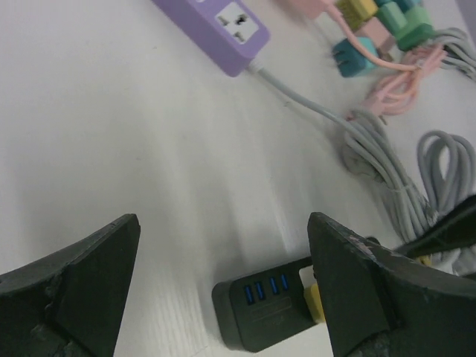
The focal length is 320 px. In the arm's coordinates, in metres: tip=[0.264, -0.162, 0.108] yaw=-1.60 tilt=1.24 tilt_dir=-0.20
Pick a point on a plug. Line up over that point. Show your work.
Plug: pixel (221, 25)
Going straight down, the gripper lands at: (164, 244)
Error right in the image ≈ 0.031 m
Error up in the image ≈ 0.186 m
Image right, in the arm's axes = (cos(yaw), sin(yaw)) = (cos(-1.60), sin(-1.60)) = (-0.029, -1.000)
Image up, in the arm's axes = (-sin(yaw), cos(yaw)) = (1.000, -0.029)
Move = error right * image right + error up * image up = 0.031 * (-0.029, -1.000) + 0.186 * (1.000, -0.029) = (0.185, -0.036) m
New position = tip + move = (0.264, -0.162) + (0.185, -0.036) = (0.449, -0.198) m
Length of the move = sqrt(0.185^2 + (-0.036)^2) = 0.188 m
Lined up already (within 0.02 m)? 0.188 >= 0.02, so no
